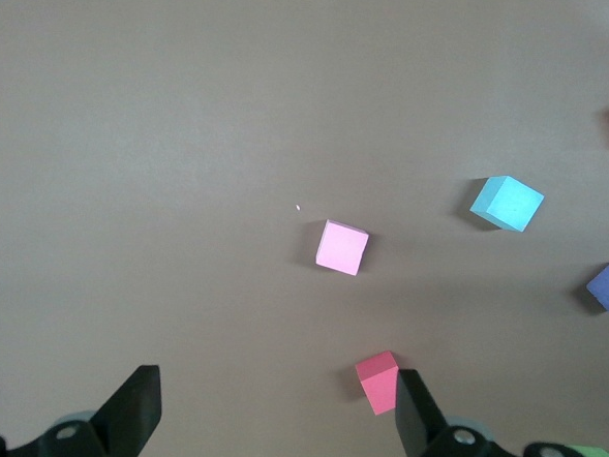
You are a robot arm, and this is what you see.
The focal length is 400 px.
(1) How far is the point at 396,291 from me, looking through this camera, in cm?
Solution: 63.4 cm.
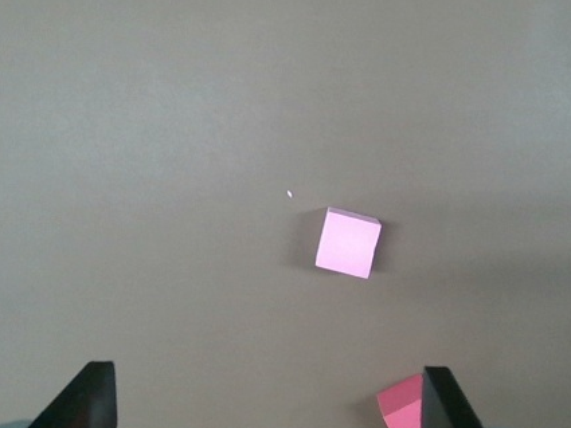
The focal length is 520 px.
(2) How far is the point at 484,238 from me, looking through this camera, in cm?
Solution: 62.0 cm.
